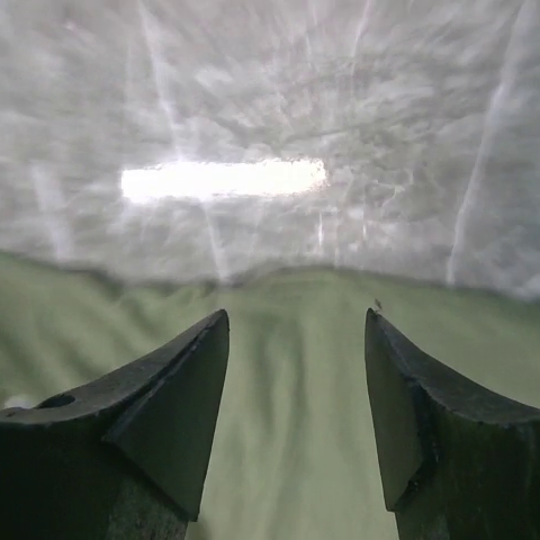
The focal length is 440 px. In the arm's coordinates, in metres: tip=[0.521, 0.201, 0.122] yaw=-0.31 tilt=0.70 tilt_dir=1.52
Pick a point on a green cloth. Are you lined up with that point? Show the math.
Green cloth: at (33, 329)
Where the gripper would land if it went straight down: (343, 263)
Error right in the image ~ -0.219 m
Error up in the image ~ -0.055 m
Image right, in the arm's axes = (cos(yaw), sin(yaw)) = (cos(-0.31), sin(-0.31)) = (0.952, -0.305)
Image up, in the arm's axes = (-sin(yaw), cos(yaw)) = (0.305, 0.952)
Move = error right * image right + error up * image up = -0.219 * (0.952, -0.305) + (-0.055) * (0.305, 0.952) = (-0.225, 0.014) m
Goal = tip + move = (0.521, 0.201) + (-0.225, 0.014) = (0.296, 0.215) m
Length of the move = sqrt((-0.225)**2 + 0.014**2) = 0.225 m
Lined up (within 0.02 m)? 0.225 >= 0.02, so no
